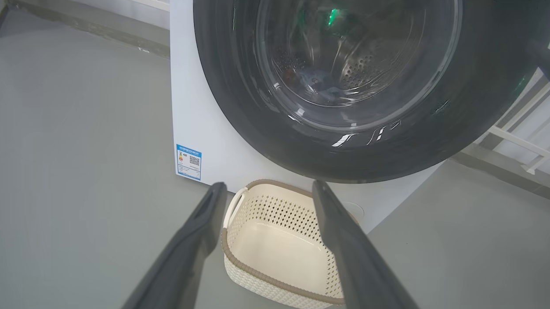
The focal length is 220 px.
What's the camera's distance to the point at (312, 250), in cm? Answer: Estimated at 56.5 cm.
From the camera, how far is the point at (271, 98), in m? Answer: The camera is 0.409 m from the point at (271, 98).
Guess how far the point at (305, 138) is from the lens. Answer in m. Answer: The camera is 0.424 m from the point at (305, 138).
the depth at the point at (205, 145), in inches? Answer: I'd estimate 20.2 in.
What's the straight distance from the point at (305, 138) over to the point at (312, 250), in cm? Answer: Straight line: 31.7 cm.
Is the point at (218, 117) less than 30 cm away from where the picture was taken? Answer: No
